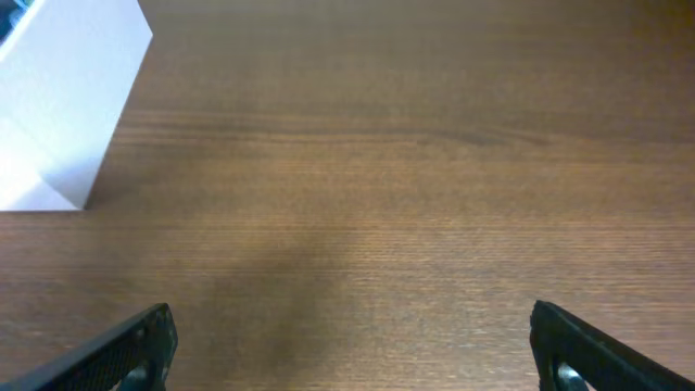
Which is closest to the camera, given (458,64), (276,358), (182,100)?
(276,358)

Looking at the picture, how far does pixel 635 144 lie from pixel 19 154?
419mm

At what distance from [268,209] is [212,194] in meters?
0.041

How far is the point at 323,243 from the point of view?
8.95 inches

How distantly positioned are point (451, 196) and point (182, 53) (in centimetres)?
26.8

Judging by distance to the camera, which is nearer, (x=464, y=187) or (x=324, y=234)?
(x=324, y=234)

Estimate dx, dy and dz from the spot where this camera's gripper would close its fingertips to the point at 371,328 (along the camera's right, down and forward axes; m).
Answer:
(0.016, 0.042, 0.106)

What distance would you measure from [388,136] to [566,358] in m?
0.214

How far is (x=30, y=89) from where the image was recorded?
190 millimetres

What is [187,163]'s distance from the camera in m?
0.256

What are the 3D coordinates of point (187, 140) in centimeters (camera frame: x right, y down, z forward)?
(-12.0, -4.1, 26.7)

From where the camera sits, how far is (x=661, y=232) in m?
0.240

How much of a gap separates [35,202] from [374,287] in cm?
22.0

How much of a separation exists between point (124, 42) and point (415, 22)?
268mm

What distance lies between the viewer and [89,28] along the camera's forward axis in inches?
9.38

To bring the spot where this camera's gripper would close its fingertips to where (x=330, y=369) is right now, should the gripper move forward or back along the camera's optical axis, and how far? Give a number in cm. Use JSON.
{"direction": "forward", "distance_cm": 9.5}

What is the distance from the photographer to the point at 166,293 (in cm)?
20.7

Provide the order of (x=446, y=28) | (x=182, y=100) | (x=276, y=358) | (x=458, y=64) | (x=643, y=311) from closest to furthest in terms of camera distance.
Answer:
(x=276, y=358)
(x=643, y=311)
(x=182, y=100)
(x=458, y=64)
(x=446, y=28)

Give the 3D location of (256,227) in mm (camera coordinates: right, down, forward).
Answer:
(-57, 22, 232)

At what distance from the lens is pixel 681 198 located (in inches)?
10.08

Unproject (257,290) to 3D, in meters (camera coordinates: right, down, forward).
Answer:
(-0.052, 0.058, 0.210)

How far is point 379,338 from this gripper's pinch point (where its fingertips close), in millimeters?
115

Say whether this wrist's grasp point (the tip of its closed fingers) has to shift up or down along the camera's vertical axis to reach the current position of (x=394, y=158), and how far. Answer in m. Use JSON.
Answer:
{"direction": "up", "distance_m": 0.062}

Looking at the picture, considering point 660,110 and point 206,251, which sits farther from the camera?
point 660,110

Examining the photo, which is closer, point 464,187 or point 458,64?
point 464,187

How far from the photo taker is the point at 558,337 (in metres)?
0.082

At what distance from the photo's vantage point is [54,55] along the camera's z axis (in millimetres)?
207
